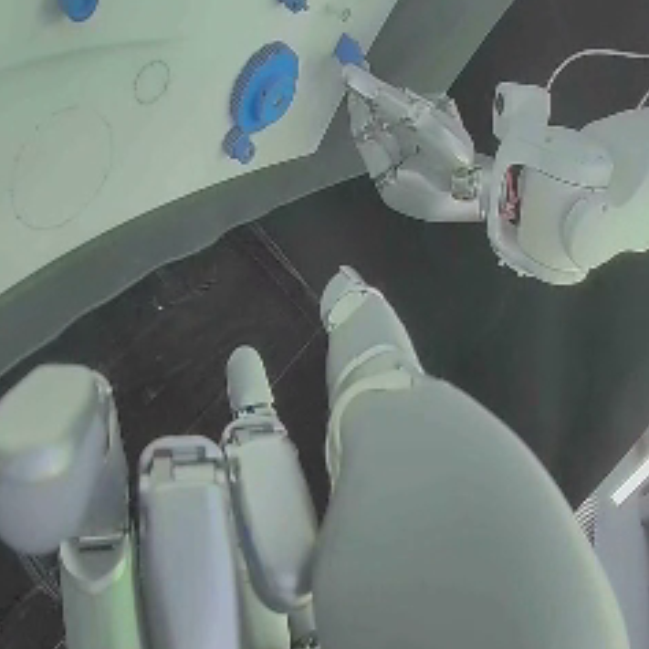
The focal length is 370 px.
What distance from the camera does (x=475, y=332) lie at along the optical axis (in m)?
0.990

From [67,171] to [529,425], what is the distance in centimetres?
116.2

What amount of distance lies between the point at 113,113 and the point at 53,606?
681 mm

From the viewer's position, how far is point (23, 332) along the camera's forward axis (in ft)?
0.714

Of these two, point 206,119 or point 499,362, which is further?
point 499,362

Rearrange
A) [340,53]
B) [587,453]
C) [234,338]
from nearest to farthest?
1. [340,53]
2. [234,338]
3. [587,453]

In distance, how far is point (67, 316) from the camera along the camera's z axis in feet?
0.834

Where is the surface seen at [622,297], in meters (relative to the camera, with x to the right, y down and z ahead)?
(0.853, -0.109, 0.864)

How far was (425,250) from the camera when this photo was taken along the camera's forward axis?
98.0 cm

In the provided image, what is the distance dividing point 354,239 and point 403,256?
0.138 meters

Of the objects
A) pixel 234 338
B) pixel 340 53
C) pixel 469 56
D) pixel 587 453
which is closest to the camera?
pixel 340 53

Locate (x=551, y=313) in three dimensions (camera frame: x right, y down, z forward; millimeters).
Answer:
(636, -50, 928)

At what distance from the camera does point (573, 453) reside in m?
0.977

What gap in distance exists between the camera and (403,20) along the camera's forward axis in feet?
1.215

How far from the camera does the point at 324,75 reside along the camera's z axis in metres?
0.344

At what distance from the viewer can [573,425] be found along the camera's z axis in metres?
0.964

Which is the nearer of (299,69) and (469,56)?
(299,69)

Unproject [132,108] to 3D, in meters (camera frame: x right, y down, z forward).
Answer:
(-0.111, -0.106, 0.194)

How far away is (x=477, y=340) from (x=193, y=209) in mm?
874

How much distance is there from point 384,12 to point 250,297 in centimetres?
61.8

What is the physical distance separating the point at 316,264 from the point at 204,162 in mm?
752

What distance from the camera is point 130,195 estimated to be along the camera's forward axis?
24.0cm

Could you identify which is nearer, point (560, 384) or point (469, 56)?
point (469, 56)
